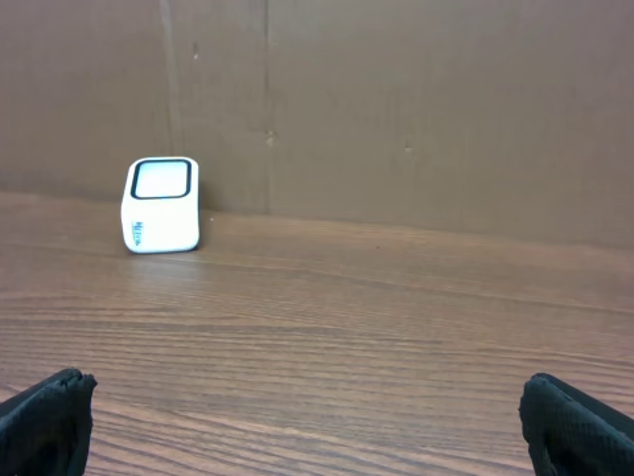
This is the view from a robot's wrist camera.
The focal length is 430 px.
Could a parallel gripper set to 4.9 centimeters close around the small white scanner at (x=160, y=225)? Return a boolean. False
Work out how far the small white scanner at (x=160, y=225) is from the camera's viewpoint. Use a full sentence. Seen from the camera, the small white scanner at (x=160, y=225) lies at a depth of 51.3 centimeters.
